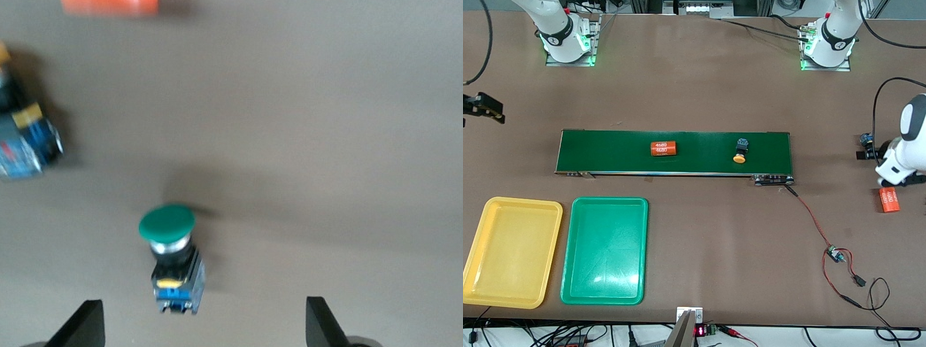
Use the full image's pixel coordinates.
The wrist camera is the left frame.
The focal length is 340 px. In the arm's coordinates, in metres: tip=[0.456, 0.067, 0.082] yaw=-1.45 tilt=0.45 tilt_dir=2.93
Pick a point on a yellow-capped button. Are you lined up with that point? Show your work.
Yellow-capped button: at (1, 110)
Where the gripper would land: (232, 201)
Offset right in the picture ~ -0.138 m
Offset up in the picture ~ 0.071 m
Picture right, in the arm's axes = (cos(yaw), sin(yaw)) = (cos(-1.45), sin(-1.45)) = (0.121, -0.993)
Picture up, in the arm's axes = (-sin(yaw), cos(yaw)) = (0.993, 0.121)
Move = offset right * picture right + offset up * picture up = -0.138 * (0.121, -0.993) + 0.071 * (0.993, 0.121) = (0.054, 0.146) m
New position = tip + move = (0.456, 0.067) + (0.054, 0.146) = (0.510, 0.213) m
Distance to move = sqrt(0.054**2 + 0.146**2) = 0.156 m
Lined up (within 0.02 m)? 0.156 >= 0.02, so no
